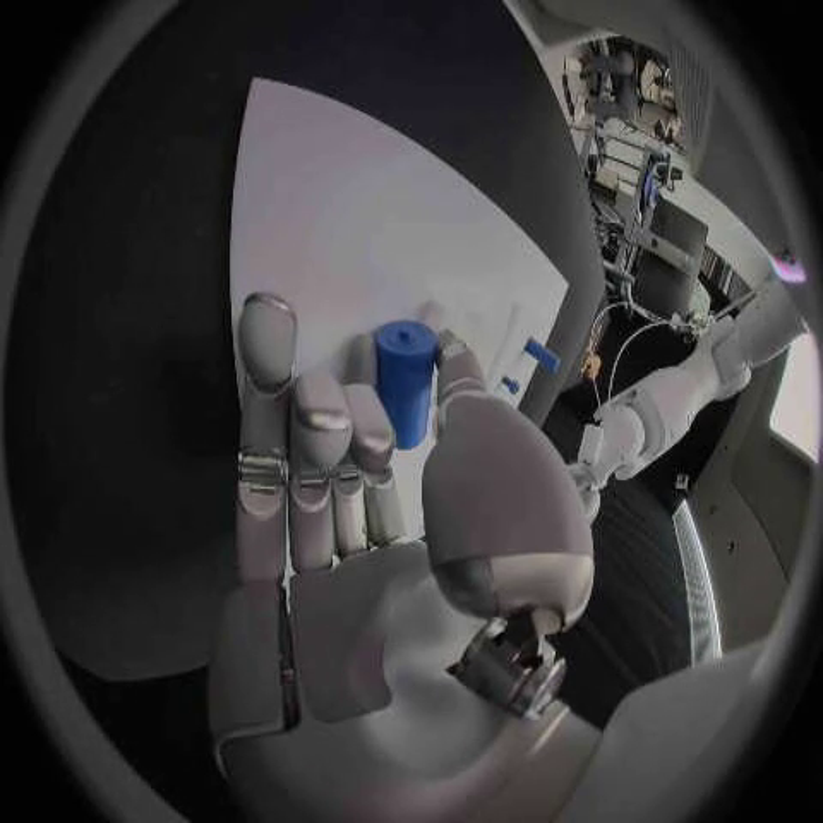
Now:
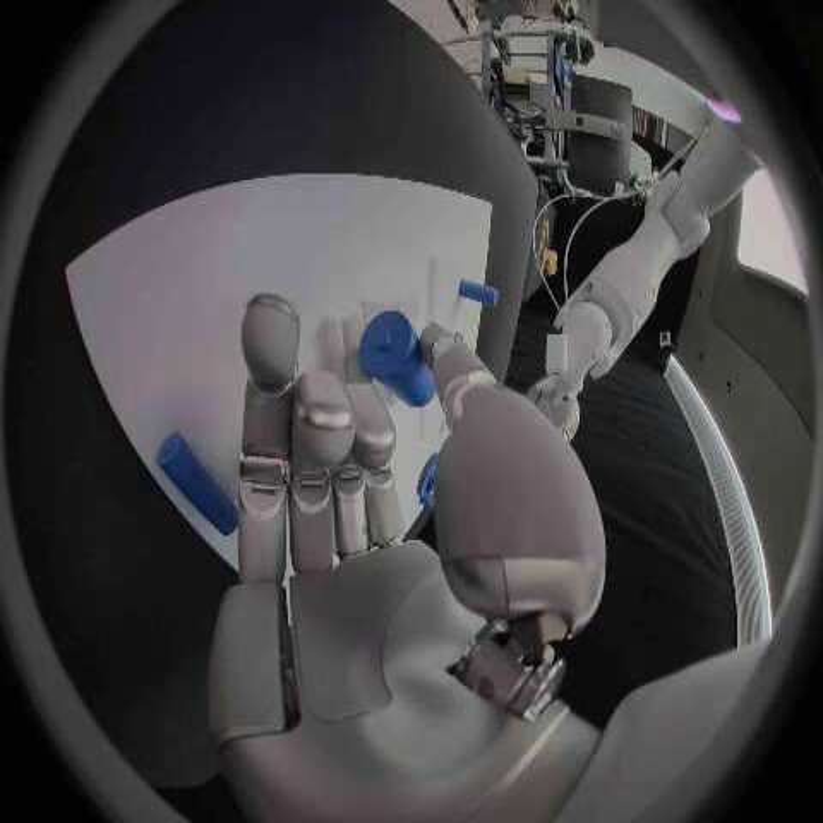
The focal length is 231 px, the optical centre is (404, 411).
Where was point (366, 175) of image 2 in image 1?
[494, 197]
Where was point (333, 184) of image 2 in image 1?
[472, 187]
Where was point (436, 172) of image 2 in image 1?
[539, 226]
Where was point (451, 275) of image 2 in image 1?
[522, 327]
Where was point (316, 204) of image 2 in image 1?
[457, 194]
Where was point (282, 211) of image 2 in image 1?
[434, 180]
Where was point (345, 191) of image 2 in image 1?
[478, 198]
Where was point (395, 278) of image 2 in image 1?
[487, 295]
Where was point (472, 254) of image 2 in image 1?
[543, 314]
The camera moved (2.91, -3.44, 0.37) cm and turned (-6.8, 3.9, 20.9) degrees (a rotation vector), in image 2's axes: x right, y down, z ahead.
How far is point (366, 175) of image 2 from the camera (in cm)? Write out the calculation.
Same point in image 1: (494, 197)
Lens distortion: too large to triangulate
Depth by eye: about 11.4 cm
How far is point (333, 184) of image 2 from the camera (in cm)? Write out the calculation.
Same point in image 1: (472, 187)
Lens distortion: too large to triangulate
Depth by eye: about 10.1 cm
